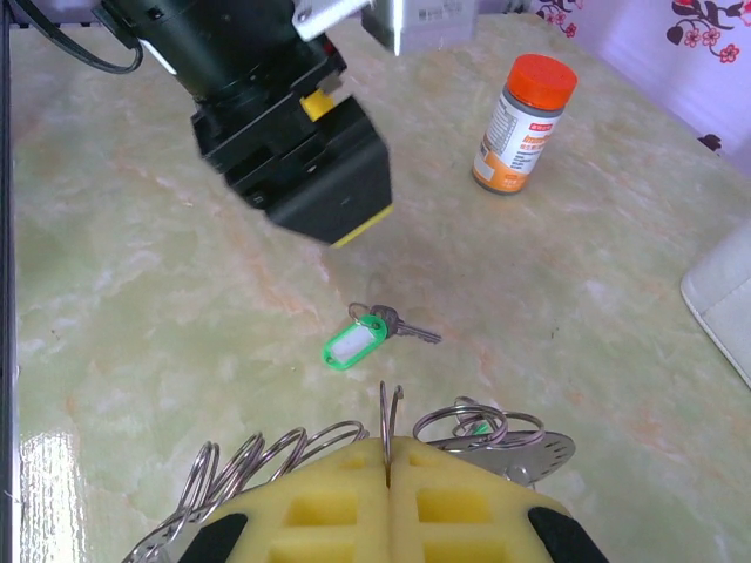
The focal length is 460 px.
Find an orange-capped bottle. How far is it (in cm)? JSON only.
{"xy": [541, 85], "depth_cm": 34.2}
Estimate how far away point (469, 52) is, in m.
0.60
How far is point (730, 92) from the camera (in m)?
0.54
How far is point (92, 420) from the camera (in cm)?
24.7
